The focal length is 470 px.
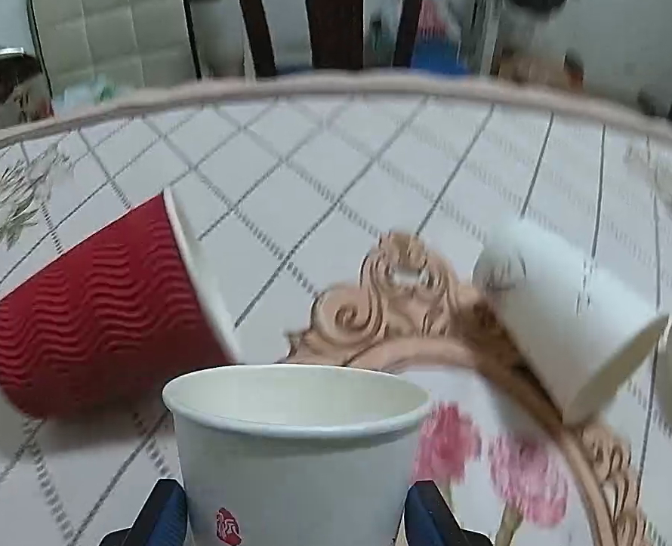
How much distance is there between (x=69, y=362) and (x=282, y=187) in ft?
0.645

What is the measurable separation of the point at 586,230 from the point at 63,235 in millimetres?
378

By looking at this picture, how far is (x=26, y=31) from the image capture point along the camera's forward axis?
0.885 metres

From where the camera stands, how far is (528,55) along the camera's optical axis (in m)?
1.729

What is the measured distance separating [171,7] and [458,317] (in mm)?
1091

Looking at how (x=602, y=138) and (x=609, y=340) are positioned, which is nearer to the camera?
(x=609, y=340)

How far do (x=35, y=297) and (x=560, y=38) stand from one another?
2.128 metres

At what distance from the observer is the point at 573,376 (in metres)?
0.179

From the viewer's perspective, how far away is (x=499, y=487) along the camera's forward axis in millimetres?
187

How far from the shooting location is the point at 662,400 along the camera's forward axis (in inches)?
8.67

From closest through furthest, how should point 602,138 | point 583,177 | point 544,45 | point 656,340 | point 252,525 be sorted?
point 252,525, point 656,340, point 583,177, point 602,138, point 544,45

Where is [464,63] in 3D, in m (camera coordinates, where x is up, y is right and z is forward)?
(1.001, 0.606, 1.978)

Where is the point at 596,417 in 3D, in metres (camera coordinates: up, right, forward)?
(-0.069, 0.141, 0.212)

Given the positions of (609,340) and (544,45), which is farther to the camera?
(544,45)

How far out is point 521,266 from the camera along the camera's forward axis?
212 mm

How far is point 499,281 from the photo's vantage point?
0.222m

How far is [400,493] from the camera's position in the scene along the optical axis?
0.314 feet

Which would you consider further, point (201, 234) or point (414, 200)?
point (414, 200)

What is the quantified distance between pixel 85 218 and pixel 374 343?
225mm

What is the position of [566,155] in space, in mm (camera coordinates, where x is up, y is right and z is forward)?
(116, 210, 381)

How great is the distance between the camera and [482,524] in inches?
6.89

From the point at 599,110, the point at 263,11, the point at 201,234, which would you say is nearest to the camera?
the point at 201,234

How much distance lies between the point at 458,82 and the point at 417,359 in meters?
0.346
